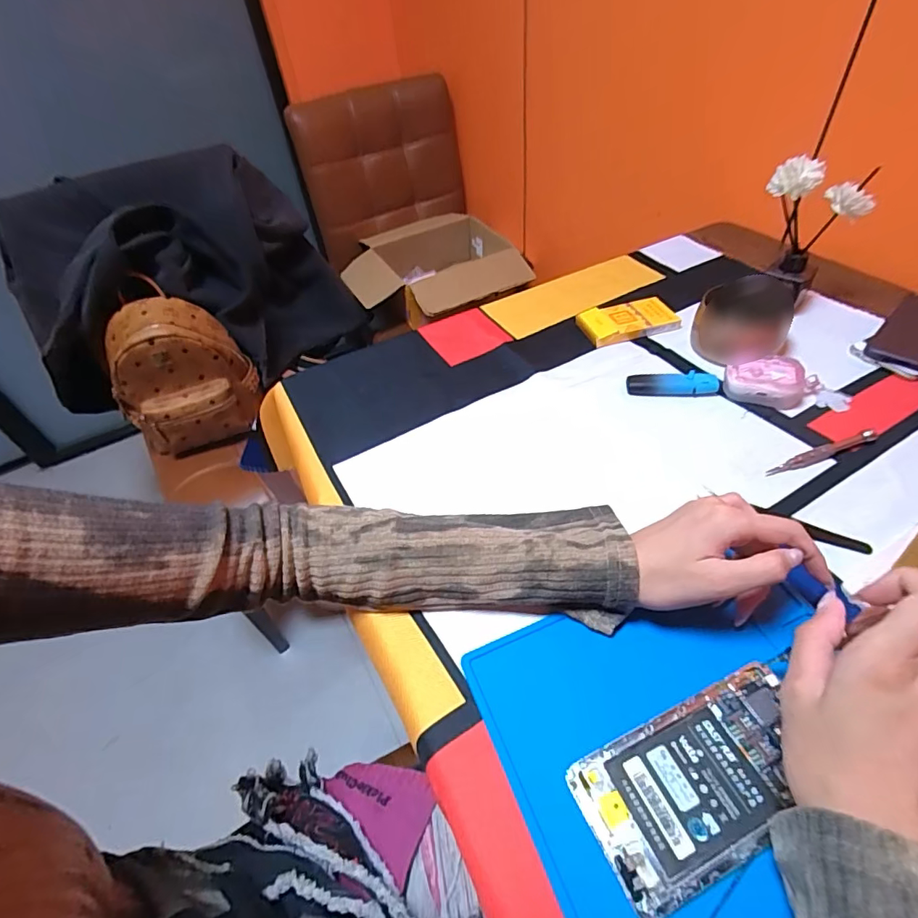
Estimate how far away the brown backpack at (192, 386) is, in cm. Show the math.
Opposite edges: (175, 298), (175, 457)
Real span across the view ≈ 27.8 cm
Apparent span = 457 - 298 = 159 px
Focal length ≈ 500 px
Distance from the camera = focal length × real span / apparent span = 500 × 27.8 / 159 = 87.4 cm
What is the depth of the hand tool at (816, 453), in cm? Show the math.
Opposite edges: (766, 475), (876, 432)
Real span across the view ≈ 9.9 cm
Apparent span = √((876 - 766)² + (475 - 432)²) = 118 px
Distance from the camera = focal length × real span / apparent span = 500 × 9.9 / 118 = 41.9 cm
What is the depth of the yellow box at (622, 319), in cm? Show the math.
Opposite edges: (582, 331), (672, 310)
Real span across the view ≈ 10.6 cm
Apparent span = √((672 - 582)² + (331 - 310)²) = 92 px
Distance from the camera = focal length × real span / apparent span = 500 × 10.6 / 92 = 57.6 cm
